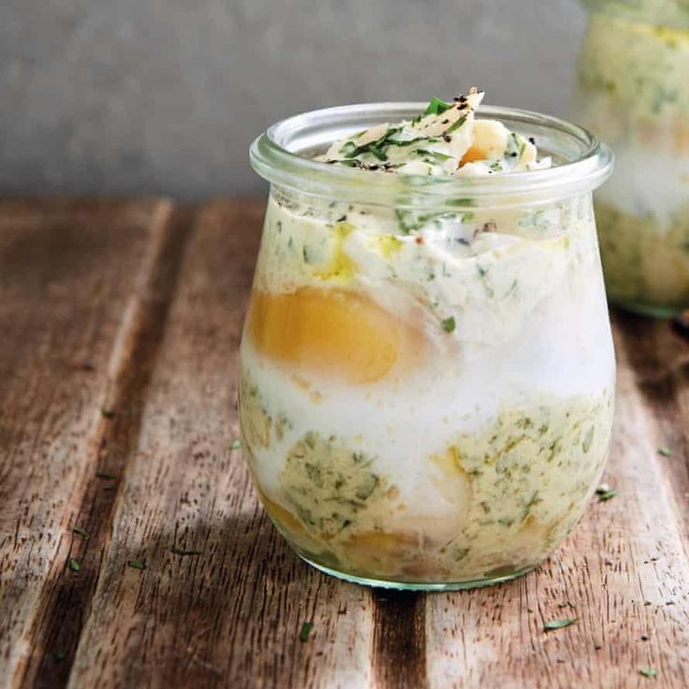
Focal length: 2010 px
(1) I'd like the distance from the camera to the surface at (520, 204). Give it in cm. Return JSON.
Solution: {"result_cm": 36.8}
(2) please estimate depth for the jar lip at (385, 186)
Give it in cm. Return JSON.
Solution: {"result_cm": 36.3}
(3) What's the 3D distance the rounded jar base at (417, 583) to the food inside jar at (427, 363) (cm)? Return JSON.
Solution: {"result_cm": 4.8}
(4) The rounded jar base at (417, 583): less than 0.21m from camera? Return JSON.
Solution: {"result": false}
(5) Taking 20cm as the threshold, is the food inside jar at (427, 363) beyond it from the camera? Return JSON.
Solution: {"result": true}
